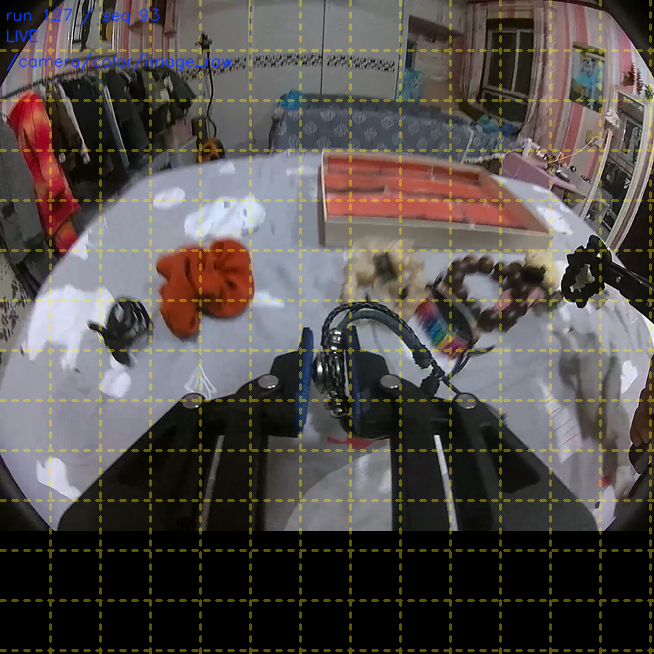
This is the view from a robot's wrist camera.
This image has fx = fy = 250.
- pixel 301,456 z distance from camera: 117 mm
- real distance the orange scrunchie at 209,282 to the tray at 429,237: 218 mm
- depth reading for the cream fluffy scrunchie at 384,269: 214 mm
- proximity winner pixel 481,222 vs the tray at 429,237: the tray at 429,237
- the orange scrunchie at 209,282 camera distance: 166 mm
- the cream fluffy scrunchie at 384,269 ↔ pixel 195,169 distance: 429 mm
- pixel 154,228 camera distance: 278 mm
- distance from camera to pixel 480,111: 2316 mm
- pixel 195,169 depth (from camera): 428 mm
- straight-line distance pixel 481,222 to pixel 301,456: 362 mm
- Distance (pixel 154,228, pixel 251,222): 143 mm
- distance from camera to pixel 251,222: 289 mm
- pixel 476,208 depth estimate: 351 mm
